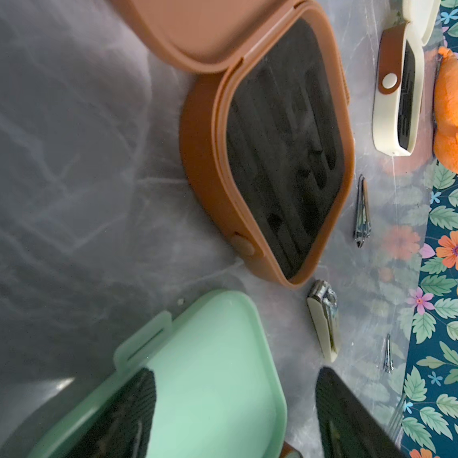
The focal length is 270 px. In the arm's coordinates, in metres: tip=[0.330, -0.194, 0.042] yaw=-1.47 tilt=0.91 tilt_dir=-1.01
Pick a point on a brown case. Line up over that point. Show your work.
Brown case: pixel (211, 29)
Spot straight below the gripper: (192, 353)
Error right in the picture ≈ -0.004 m
Error up in the picture ≈ 0.111 m
Picture right, in the arm's axes = (cos(yaw), sin(yaw)) = (cos(-1.47), sin(-1.47)) = (0.101, -0.995)
Picture up, in the arm's axes = (-sin(yaw), cos(yaw)) = (0.995, 0.101)
Move = error right × picture right + error up × picture up = -0.004 × (0.101, -0.995) + 0.111 × (0.995, 0.101) = (0.110, 0.015) m
New position = tip + move = (0.330, -0.194) + (0.110, 0.015) = (0.440, -0.179) m
Length of the move = √(0.110² + 0.015²) = 0.111 m
Already lined up (within 0.02 m)? 0.111 ≥ 0.02, so no
